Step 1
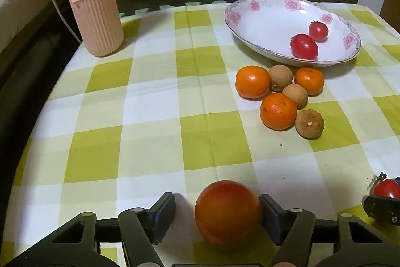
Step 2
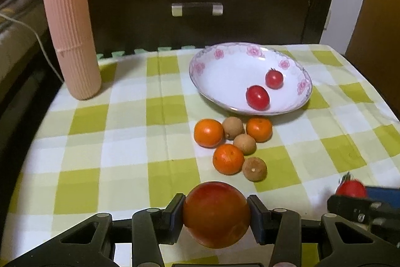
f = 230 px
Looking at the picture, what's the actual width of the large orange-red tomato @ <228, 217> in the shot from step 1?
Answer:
~3.8 cm
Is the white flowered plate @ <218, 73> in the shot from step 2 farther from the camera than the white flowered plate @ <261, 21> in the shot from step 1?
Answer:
Yes
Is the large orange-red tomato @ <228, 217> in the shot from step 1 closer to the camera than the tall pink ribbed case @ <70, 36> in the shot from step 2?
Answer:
Yes
